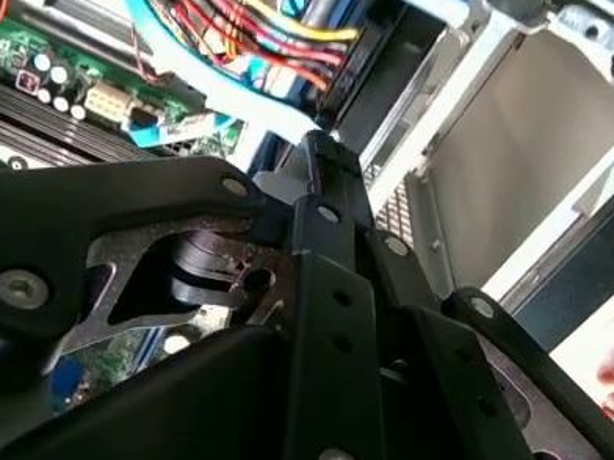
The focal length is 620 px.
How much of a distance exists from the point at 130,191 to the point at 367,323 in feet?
0.134

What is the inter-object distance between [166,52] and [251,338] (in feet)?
0.293

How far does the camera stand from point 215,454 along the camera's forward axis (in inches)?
2.69

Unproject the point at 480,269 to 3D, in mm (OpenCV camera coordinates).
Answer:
(67, 15, 243)

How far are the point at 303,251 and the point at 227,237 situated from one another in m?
0.016

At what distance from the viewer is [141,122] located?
12.45 inches

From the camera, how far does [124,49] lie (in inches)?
12.41

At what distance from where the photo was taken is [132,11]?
0.149 m

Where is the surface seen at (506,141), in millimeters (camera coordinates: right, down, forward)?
(85, -38, 266)

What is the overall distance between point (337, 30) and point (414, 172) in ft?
0.657

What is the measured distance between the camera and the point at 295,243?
10.5 centimetres

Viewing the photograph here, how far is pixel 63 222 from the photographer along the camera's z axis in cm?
8.2

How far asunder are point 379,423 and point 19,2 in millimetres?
309

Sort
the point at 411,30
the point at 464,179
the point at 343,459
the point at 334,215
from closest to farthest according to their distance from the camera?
the point at 343,459 → the point at 334,215 → the point at 411,30 → the point at 464,179

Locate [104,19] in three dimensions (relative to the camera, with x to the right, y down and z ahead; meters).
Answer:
(-0.103, -0.107, 0.309)

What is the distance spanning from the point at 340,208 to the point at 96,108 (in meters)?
0.226

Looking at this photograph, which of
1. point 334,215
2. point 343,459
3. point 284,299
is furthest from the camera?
point 334,215

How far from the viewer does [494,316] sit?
120 mm

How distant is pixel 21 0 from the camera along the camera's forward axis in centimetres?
30.3

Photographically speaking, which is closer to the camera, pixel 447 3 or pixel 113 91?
pixel 447 3

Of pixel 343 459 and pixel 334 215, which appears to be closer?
pixel 343 459

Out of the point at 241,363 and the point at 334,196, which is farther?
the point at 334,196

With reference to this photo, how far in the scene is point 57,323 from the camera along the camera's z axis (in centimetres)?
6.9
